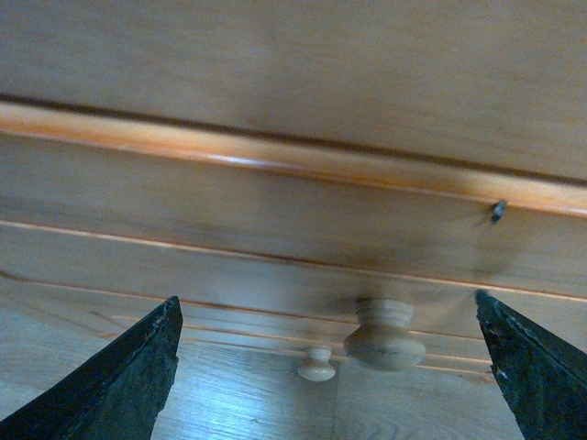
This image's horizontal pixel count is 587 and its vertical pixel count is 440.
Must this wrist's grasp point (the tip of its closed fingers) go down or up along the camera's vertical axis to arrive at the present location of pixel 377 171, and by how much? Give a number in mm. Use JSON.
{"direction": "up", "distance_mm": 31}

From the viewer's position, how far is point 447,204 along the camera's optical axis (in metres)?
0.060

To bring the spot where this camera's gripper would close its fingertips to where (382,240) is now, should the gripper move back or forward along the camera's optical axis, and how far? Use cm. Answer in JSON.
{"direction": "back", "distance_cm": 2.8}

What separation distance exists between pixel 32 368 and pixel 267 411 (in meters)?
0.257

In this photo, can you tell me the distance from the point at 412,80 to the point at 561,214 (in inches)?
1.43

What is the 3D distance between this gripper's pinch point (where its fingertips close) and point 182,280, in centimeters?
4.2

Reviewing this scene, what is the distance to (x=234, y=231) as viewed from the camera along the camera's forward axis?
77 mm

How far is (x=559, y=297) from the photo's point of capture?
0.098 meters

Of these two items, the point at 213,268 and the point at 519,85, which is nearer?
the point at 519,85

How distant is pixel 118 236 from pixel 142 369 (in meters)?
0.031

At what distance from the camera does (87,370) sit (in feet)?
0.227

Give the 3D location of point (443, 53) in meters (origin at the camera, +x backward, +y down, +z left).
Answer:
(-0.046, -0.021, -0.019)

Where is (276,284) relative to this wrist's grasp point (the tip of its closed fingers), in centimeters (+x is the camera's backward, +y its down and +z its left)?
(-0.3, -0.5, 1.3)

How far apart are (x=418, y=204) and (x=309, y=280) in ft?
0.153

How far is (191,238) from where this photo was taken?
8.4 cm

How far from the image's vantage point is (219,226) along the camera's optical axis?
76 millimetres

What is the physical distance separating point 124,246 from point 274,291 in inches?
1.74

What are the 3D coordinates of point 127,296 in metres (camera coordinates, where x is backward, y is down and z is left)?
(-0.139, 0.028, 0.064)

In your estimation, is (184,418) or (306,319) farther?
(184,418)

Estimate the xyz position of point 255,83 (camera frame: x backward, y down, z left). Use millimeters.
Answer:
(-51, -20, 5)

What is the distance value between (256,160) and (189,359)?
380 millimetres

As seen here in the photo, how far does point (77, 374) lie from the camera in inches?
2.69

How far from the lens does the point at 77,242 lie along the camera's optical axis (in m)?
0.092

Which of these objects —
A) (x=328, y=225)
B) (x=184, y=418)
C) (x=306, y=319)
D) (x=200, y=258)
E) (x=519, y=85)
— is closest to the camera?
(x=519, y=85)

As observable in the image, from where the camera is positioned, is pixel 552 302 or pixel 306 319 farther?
pixel 306 319

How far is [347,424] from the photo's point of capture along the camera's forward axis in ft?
1.322

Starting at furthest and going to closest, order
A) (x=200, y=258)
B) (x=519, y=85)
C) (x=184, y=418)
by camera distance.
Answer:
(x=184, y=418)
(x=200, y=258)
(x=519, y=85)
